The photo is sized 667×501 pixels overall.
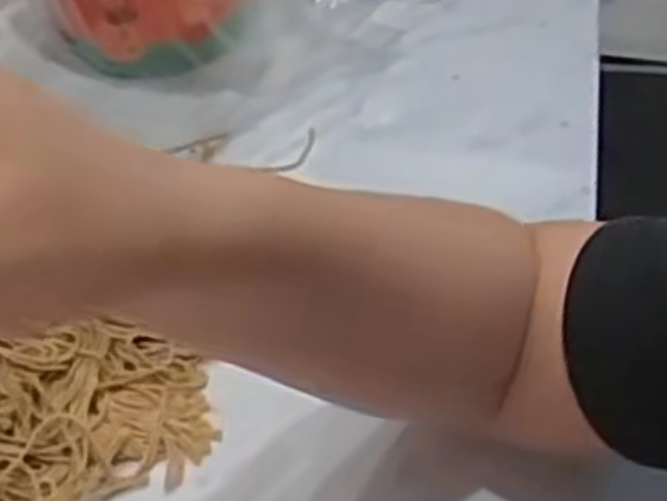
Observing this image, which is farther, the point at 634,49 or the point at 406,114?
the point at 634,49

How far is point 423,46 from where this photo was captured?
701mm

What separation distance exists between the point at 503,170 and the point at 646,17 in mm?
318

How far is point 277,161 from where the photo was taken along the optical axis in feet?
2.058

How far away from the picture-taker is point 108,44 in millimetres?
657

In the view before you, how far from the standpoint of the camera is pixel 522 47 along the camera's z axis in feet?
2.300

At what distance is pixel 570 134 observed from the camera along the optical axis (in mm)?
637

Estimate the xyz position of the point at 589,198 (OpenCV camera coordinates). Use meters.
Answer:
(0.143, -0.029, 0.590)

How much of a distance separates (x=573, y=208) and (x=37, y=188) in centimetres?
43.0

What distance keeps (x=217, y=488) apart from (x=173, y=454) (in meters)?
0.027

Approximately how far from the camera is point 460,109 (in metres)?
0.656

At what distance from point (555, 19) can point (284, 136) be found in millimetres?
215

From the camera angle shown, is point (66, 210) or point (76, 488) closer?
point (66, 210)

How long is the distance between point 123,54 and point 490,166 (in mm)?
242

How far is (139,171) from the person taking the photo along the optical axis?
24.0cm

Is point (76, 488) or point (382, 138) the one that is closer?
point (76, 488)

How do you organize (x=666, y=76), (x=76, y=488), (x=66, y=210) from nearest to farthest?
(x=66, y=210)
(x=76, y=488)
(x=666, y=76)

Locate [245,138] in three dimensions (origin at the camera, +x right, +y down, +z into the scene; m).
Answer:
(-0.054, -0.069, 0.641)

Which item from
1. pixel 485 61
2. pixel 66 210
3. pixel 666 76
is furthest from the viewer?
pixel 666 76

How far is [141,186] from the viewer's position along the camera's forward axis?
0.236 m

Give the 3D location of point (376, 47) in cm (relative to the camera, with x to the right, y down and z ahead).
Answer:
(2.8, -13.3, 69.2)

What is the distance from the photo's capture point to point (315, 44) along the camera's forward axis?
681 millimetres

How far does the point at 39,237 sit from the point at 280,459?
11.28 inches
